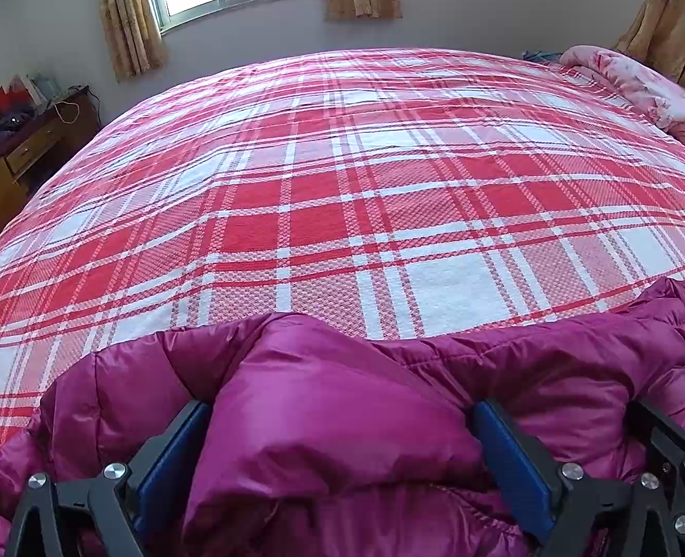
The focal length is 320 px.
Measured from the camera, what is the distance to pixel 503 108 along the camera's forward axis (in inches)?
12.62

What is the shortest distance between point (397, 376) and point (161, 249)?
0.556ft

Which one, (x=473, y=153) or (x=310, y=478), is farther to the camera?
(x=473, y=153)

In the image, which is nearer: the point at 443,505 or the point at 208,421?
the point at 443,505

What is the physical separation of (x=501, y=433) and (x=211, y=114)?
493 mm

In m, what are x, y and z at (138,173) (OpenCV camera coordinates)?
(-0.227, -0.124, 0.295)

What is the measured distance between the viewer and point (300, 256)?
164 millimetres

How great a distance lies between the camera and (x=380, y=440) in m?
0.074

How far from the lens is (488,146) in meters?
0.240

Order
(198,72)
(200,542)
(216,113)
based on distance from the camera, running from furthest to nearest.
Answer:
(198,72) → (216,113) → (200,542)

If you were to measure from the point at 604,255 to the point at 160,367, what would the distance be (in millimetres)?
235

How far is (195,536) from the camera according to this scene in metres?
0.059

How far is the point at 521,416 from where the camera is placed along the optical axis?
0.094 metres

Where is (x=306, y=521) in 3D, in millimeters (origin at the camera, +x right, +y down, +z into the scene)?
(-9, 61, 64)

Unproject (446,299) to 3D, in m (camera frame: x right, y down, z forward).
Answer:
(0.047, 0.009, 0.139)

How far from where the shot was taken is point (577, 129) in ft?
0.953

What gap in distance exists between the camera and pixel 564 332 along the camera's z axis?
9.9cm

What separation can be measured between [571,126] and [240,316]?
424mm

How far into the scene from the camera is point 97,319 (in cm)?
15.3

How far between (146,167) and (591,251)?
41.6 centimetres

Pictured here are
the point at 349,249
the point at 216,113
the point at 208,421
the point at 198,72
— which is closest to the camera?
the point at 208,421

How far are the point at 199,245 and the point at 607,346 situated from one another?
0.691 feet

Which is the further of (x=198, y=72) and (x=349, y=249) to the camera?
(x=198, y=72)
